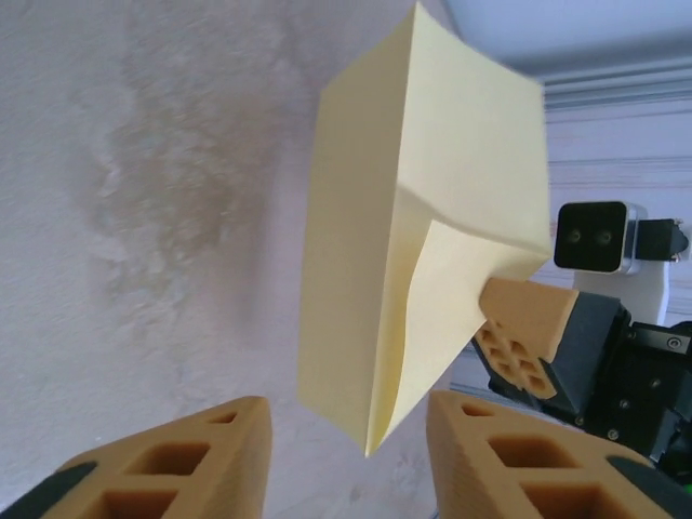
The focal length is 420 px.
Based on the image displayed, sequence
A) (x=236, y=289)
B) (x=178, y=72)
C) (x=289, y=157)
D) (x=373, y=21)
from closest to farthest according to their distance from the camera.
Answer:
(x=178, y=72), (x=236, y=289), (x=289, y=157), (x=373, y=21)

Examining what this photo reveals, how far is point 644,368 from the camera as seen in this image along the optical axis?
7.80 inches

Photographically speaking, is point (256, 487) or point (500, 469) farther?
point (256, 487)

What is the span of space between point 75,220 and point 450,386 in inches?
26.59

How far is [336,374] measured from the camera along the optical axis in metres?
0.19

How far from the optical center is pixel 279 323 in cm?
29.0

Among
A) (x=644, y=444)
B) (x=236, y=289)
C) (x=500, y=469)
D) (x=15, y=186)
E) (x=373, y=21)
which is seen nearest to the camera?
(x=500, y=469)

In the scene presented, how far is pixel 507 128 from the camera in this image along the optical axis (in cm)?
21.0

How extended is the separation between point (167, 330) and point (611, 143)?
28.70 inches

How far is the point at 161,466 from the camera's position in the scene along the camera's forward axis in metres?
0.07

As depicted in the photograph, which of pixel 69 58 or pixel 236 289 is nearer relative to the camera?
pixel 69 58

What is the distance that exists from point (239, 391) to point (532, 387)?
0.17m

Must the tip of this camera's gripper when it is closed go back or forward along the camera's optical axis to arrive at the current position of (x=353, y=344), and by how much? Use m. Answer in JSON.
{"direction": "forward", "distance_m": 0.085}

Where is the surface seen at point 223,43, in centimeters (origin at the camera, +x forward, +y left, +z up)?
(22.9, 6.5, 11.7)

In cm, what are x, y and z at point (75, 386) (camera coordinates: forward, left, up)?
(17.3, 11.1, -5.4)

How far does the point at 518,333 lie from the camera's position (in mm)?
183

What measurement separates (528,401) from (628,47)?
686mm

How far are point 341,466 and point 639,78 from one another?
725 millimetres

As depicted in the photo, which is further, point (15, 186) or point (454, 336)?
point (454, 336)

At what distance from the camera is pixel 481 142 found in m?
0.20

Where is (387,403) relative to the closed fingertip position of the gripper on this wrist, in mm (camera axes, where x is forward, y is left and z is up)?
(73, -17, -24)

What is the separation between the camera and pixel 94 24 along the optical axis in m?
0.17

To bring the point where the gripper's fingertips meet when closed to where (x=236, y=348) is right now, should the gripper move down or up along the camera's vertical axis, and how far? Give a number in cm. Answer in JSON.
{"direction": "down", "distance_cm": 2.1}

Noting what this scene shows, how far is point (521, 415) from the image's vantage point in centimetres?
7.6

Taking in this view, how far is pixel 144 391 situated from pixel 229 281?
74mm

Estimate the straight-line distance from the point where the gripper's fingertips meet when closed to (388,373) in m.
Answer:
0.08

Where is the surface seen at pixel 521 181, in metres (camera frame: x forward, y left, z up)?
(0.210, -0.090, 0.038)
